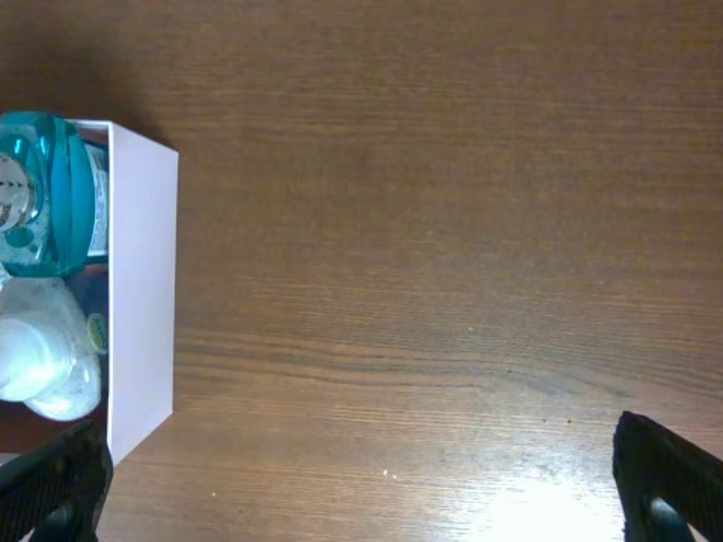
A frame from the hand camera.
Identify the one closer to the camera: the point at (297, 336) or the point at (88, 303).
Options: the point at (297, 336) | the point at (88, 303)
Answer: the point at (88, 303)
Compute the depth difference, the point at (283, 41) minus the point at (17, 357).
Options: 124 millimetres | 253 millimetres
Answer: 124 millimetres
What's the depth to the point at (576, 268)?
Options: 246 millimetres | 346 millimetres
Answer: 346 millimetres
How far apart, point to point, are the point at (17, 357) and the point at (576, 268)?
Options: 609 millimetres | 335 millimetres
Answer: 335 millimetres
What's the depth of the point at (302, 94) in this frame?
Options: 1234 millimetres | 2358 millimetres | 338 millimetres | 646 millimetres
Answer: 338 millimetres
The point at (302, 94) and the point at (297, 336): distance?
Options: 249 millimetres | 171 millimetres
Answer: 171 millimetres
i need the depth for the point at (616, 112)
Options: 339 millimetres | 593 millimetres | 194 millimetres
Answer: 339 millimetres
